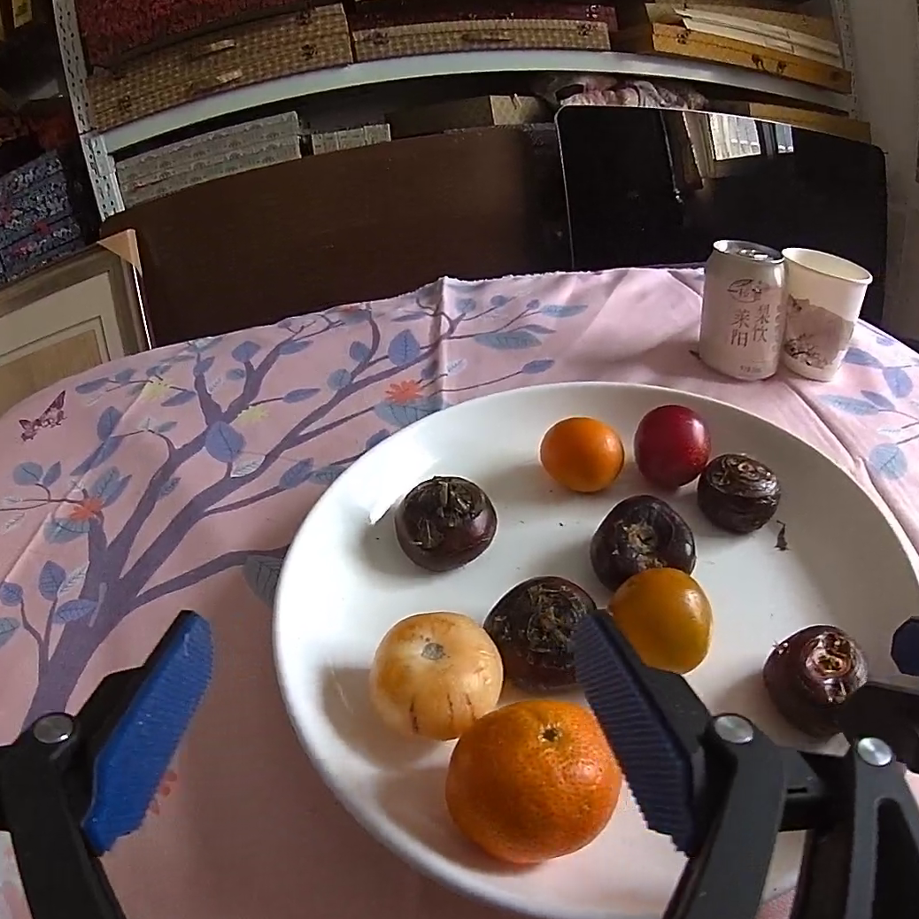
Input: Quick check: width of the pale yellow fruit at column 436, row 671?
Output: 3.9 centimeters
